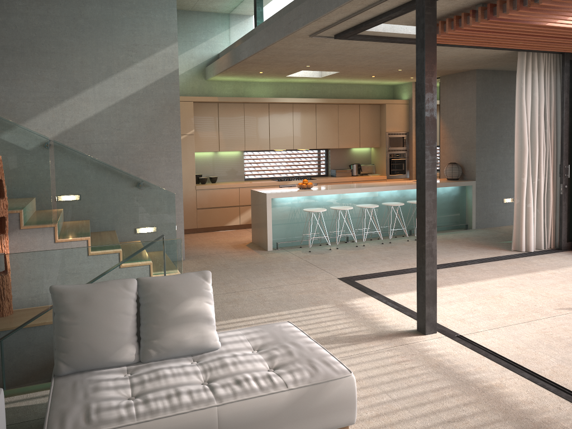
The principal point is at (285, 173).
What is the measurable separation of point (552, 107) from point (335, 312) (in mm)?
4884

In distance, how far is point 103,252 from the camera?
353cm

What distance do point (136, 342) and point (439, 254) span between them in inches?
208

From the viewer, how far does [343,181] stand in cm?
1047

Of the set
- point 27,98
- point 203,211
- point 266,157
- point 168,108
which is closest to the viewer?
point 27,98

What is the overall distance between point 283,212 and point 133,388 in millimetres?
5381

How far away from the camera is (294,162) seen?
35.5 feet

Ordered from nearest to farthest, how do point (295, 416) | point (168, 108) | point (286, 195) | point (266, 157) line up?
1. point (295, 416)
2. point (168, 108)
3. point (286, 195)
4. point (266, 157)

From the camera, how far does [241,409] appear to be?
249 cm

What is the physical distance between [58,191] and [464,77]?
7.34m

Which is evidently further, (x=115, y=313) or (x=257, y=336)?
(x=257, y=336)

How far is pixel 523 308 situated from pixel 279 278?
8.99 feet

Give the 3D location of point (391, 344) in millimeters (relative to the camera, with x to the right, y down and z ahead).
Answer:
(872, 1419, 4088)

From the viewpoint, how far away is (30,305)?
3.37 metres

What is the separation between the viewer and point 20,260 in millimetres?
3331

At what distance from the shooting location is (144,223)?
18.6 feet

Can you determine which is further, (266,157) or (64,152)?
(266,157)

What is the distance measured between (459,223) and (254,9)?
5372mm

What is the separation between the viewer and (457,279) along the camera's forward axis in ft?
19.8

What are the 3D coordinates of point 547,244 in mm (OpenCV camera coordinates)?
(3950, 1079, 7467)

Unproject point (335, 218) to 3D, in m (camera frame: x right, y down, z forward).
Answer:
(0.80, 0.73, 7.90)

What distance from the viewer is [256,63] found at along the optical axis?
26.0 ft

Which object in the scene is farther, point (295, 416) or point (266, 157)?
point (266, 157)
